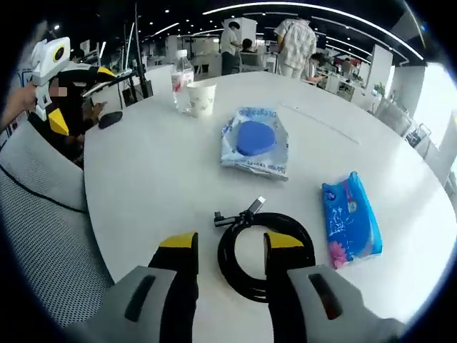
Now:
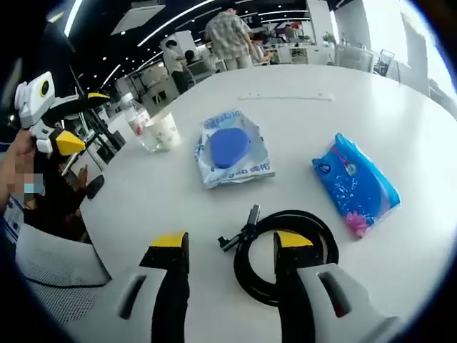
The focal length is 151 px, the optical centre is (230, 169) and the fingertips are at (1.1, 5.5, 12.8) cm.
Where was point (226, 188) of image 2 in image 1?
[239, 172]
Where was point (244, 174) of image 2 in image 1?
[261, 167]
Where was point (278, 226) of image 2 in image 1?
[273, 226]
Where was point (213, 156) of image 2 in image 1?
[238, 139]
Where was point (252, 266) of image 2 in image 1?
[235, 253]
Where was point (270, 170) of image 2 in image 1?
[285, 174]
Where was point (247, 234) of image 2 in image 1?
[244, 218]
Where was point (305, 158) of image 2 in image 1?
[317, 180]
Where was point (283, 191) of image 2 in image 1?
[287, 198]
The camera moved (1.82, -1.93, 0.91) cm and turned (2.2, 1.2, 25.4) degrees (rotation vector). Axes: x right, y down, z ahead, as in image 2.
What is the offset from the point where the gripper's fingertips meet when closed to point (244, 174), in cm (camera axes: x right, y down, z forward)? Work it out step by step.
Same point in image 1: (261, 167)
Lens distortion: small
Without the rotation = (261, 167) rotated by (-2.2, -1.2, -25.4) degrees = (255, 160)
Shift in y = 160 - 174 = -14 px
Pixels from centre = 160 - 169 = -9 px
Depth = (focal length × move down - pixels from centre × move ahead) / shift = (151 × (-1.93) - (-9) × 0.91) / (-14) = (-291.43 - (-8.19)) / (-14) = -283.24 / (-14) = 20.2 cm
Right of the camera = (x - centre x) × depth / focal length = (244 - 230) × 20.2 / 151 = 1.9 cm
Down from the camera = (y - centre y) × depth / focal length = (174 - 169) × 20.2 / 151 = 0.7 cm
Offset = (right, down, depth) - fingertips = (1.9, 0.7, 20.2) - (1.1, 5.5, 12.8) = (0.8, -4.8, 7.4) cm
Between the fingers? no
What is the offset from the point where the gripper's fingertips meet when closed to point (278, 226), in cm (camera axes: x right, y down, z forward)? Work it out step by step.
Same point in image 1: (273, 226)
Lens distortion: too large to triangulate
Depth by eye ≈ 15.7 cm
Right of the camera ≈ 5.4 cm
Down from the camera ≈ 6.5 cm
Offset = (right, down, depth) - fingertips = (5.4, 6.5, 15.7) - (1.1, 5.5, 12.8) = (4.3, 1.0, 2.9) cm
Between the fingers? no
